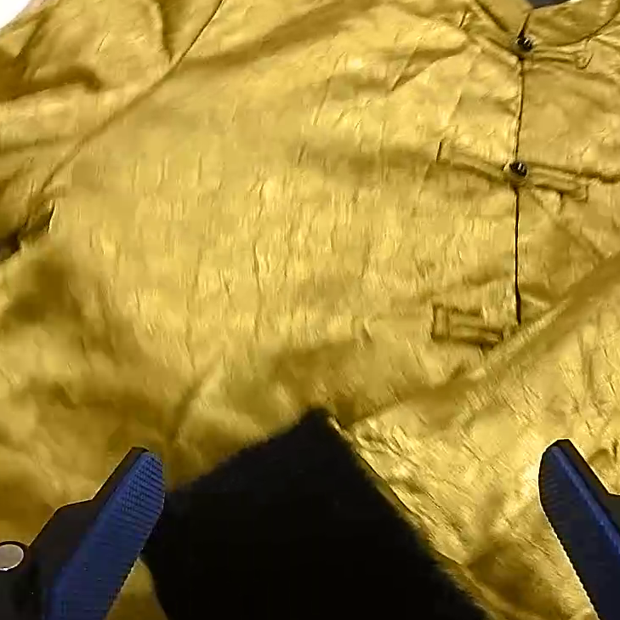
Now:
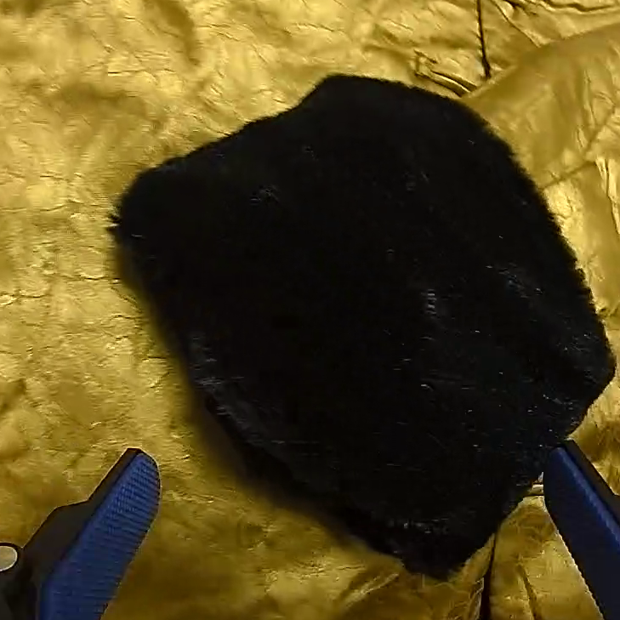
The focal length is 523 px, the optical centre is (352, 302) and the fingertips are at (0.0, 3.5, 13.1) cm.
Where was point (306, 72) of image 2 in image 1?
[313, 359]
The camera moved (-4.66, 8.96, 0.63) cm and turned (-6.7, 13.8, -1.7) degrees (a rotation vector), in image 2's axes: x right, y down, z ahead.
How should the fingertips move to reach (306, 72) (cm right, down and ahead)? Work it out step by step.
Match in image 1: (313, 359)
Lens distortion: too large to triangulate
Depth ≈ 19.7 cm
Right of the camera ≈ -1.9 cm
Down from the camera ≈ -9.3 cm
From the fingertips = (right, down, depth) − fingertips = (-1.9, -9.3, 19.7) − (0.0, 3.5, 13.1) = (-1.9, -12.8, 6.6) cm
Would closing now pinch that exact spot? no
